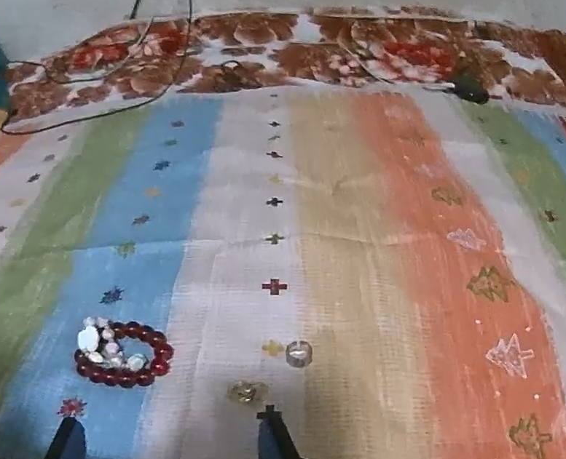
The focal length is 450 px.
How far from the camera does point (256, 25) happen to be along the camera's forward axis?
2.970ft

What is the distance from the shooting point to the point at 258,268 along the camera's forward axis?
37.9 centimetres

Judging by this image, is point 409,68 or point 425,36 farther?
point 425,36

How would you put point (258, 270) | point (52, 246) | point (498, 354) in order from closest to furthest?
point (498, 354), point (258, 270), point (52, 246)

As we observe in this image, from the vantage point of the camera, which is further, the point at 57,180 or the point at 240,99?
the point at 240,99

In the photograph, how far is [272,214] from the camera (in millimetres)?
440

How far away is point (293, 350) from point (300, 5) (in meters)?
0.864

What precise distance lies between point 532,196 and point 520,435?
32.6cm

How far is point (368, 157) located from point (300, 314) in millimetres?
269

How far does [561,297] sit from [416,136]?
0.993ft

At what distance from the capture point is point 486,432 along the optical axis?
25.6 cm

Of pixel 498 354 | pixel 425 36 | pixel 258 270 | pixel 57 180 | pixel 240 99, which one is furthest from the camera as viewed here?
pixel 425 36

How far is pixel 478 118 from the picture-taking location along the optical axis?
2.137ft

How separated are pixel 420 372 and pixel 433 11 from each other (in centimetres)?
91.4

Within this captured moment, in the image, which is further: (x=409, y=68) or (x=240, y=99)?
(x=409, y=68)

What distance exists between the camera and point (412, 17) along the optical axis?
35.28 inches

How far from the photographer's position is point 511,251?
0.400 metres

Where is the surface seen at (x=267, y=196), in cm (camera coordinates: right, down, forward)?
(-1.5, -3.4, 47.0)

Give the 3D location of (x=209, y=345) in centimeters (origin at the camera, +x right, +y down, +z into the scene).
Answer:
(-5.3, 8.4, 31.6)

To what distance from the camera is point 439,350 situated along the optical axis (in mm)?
310

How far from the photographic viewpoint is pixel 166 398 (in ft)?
0.920

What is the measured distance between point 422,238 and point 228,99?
1.426 ft

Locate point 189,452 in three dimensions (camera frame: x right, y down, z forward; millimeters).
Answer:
(-55, 137, 247)
